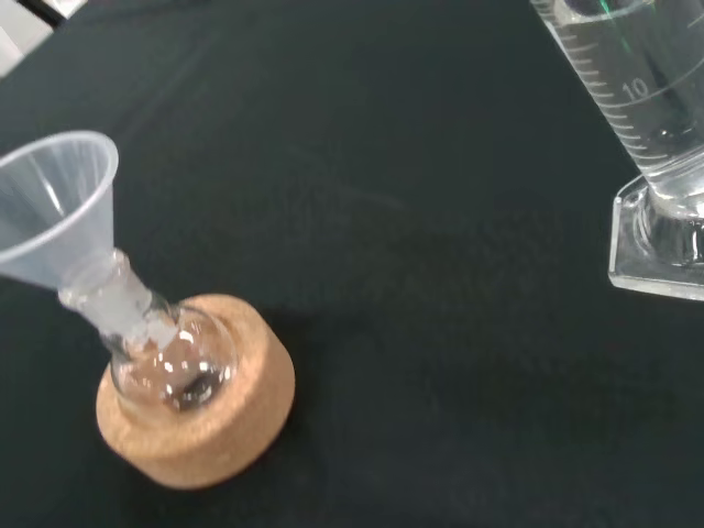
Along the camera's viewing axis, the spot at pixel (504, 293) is 0.291 metres out.
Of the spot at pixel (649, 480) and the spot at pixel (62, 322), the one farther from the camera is the spot at pixel (62, 322).
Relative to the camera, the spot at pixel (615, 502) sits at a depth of 0.222 metres.
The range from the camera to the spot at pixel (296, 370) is 0.299 metres.
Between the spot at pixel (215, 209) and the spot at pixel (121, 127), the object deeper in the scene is the spot at pixel (121, 127).
